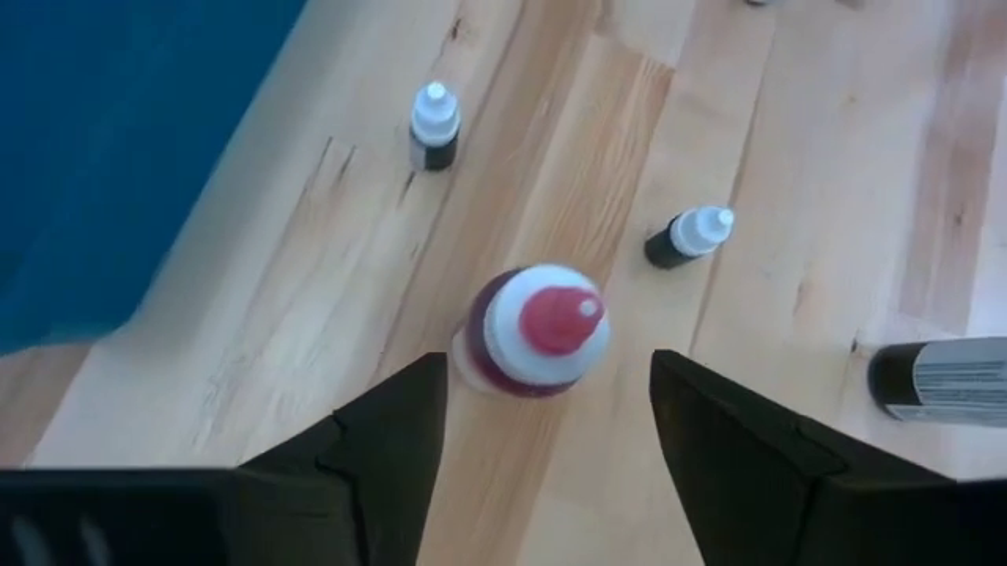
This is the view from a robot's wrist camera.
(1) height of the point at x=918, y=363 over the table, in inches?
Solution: About 0.9 in
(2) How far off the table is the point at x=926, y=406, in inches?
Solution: About 0.9 in
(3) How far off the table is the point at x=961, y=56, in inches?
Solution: About 0.0 in
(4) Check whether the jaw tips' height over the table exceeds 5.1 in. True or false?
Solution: False
